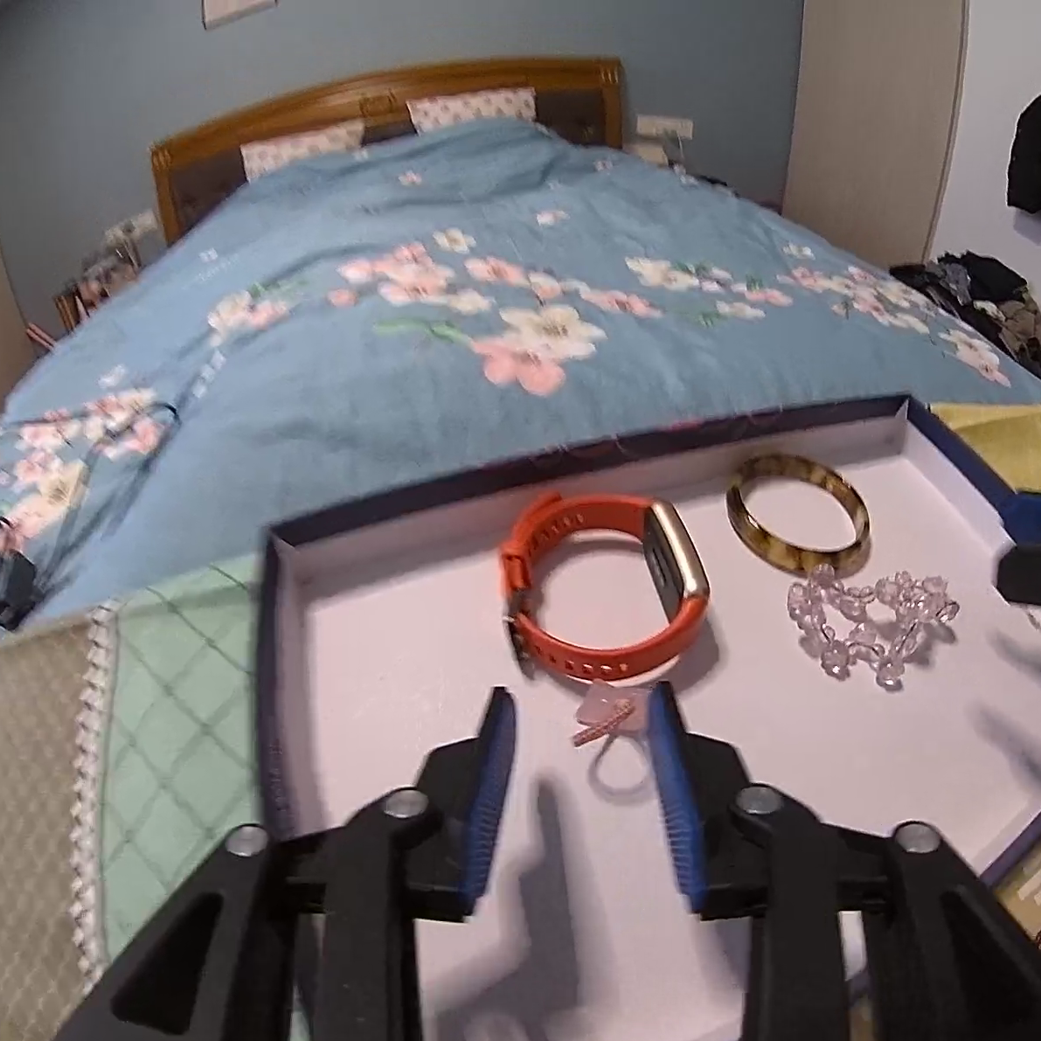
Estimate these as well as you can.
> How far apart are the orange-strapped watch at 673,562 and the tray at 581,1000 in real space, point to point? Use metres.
~0.128 m
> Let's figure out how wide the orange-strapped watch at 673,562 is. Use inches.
~2.4 in
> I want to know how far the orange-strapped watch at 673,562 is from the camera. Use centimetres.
~16.3 cm
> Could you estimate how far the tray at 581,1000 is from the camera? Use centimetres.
~10.1 cm
